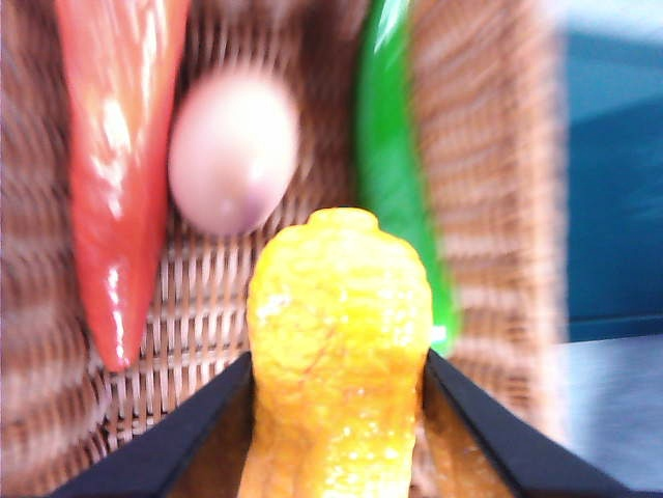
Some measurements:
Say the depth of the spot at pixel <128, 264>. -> 15.9 cm
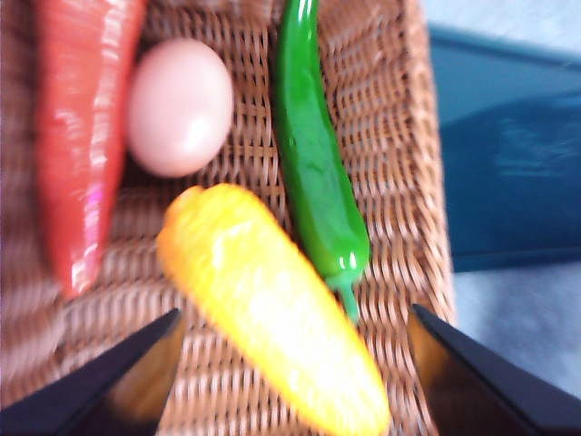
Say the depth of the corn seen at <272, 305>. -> 16.1 cm
